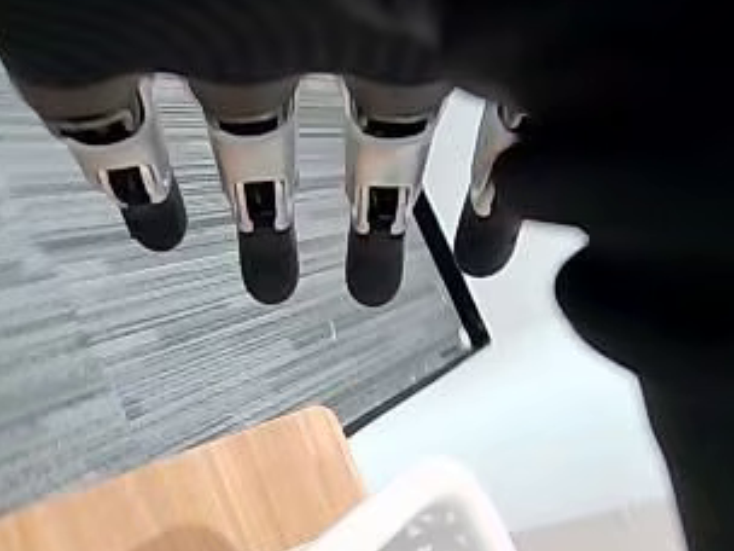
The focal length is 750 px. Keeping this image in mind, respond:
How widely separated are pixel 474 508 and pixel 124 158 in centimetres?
18.4

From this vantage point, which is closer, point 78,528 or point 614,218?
point 614,218

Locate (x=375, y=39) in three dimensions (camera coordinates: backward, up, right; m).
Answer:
(-0.073, 0.021, 0.001)

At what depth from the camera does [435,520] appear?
265mm

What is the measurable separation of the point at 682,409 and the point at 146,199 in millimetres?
118

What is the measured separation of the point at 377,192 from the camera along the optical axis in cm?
16.0

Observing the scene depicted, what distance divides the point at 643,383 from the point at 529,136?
2.3cm

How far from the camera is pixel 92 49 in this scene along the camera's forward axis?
78 millimetres

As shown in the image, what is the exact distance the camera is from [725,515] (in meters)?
0.063

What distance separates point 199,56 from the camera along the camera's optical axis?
0.077m

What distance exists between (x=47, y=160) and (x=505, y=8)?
2.905ft

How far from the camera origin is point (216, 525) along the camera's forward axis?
307 millimetres

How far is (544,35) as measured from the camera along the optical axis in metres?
0.055

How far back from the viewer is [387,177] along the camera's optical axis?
154 millimetres

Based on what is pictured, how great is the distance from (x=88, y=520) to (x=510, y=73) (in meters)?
0.257

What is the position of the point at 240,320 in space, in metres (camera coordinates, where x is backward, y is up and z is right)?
(-0.943, -0.057, -0.160)

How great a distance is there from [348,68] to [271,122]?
0.206ft

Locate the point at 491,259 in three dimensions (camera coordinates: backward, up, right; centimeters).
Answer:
(-17.0, 0.3, 2.7)

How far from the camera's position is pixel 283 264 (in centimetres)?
18.4
